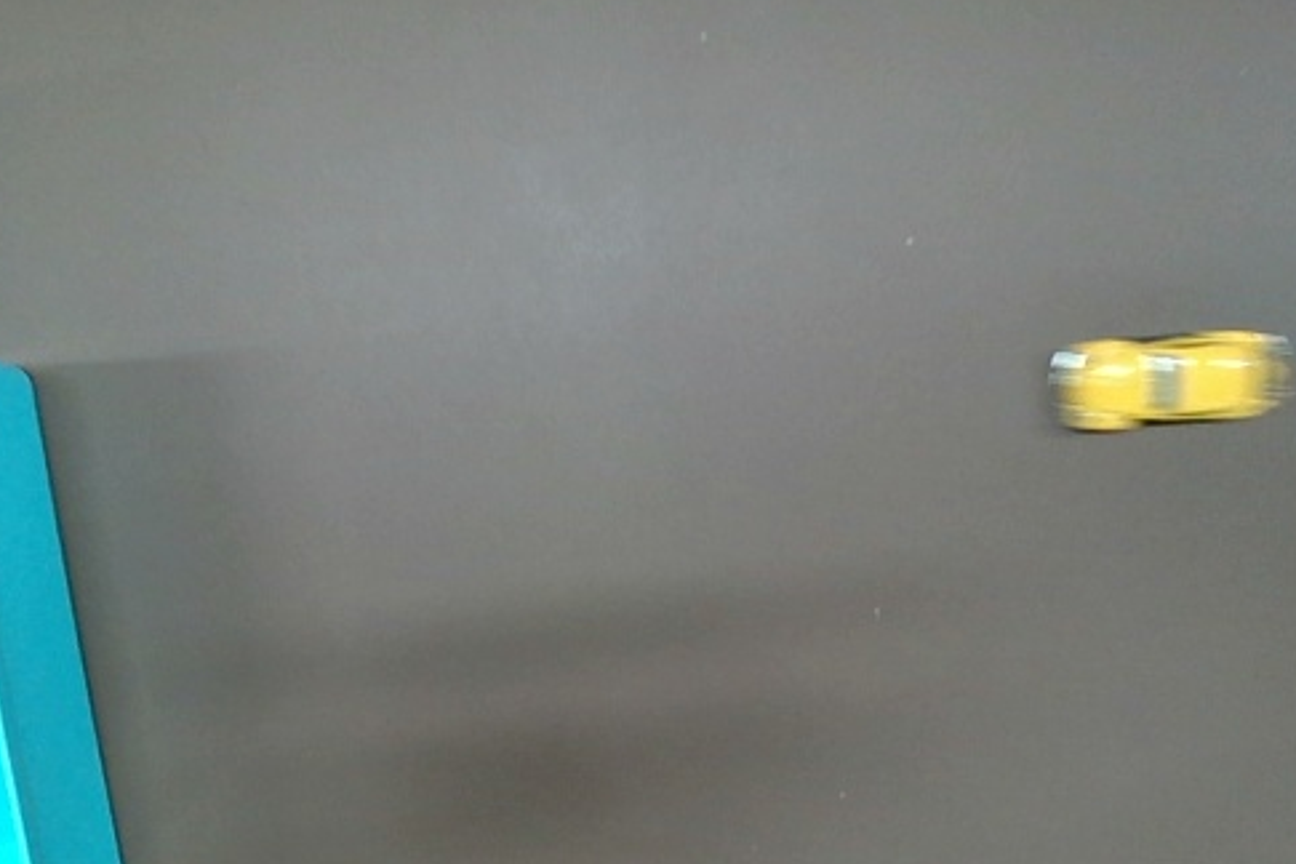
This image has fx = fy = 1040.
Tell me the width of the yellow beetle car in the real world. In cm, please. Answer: About 4.4 cm.
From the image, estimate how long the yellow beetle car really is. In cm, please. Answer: About 12.9 cm.
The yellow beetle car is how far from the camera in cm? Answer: About 54.5 cm.
